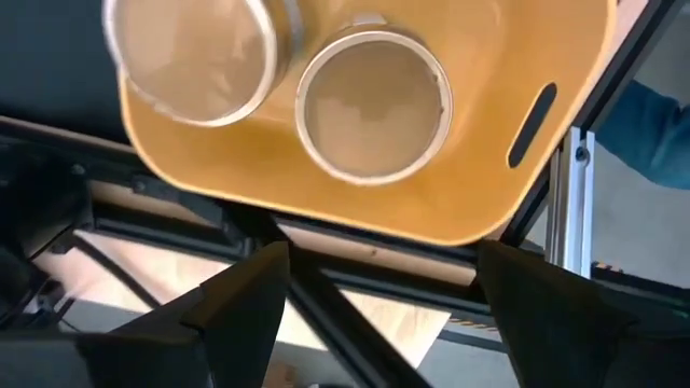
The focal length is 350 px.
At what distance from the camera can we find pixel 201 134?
0.204 metres

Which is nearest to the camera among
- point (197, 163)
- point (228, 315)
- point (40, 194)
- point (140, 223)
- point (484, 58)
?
point (228, 315)

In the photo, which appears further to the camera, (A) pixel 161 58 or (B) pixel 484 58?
(B) pixel 484 58

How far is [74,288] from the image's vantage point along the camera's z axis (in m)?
0.374

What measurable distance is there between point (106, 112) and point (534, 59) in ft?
0.960

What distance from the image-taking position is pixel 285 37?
0.465 ft

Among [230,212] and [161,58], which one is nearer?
[161,58]

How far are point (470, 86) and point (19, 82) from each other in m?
0.321

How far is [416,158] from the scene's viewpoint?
0.500 ft

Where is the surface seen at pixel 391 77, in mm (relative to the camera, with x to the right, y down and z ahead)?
(17, -46, 135)

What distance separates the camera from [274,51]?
0.130 metres

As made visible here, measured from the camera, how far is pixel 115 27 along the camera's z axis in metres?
0.125

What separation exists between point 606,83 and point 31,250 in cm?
41.3

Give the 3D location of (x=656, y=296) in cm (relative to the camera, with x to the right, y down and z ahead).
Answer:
(28.9, 9.3, 32.4)

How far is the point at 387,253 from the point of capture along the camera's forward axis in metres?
0.318

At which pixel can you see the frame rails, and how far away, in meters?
[353,315], 0.200 meters

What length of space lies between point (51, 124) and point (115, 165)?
0.196 ft

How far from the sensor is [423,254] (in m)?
0.310
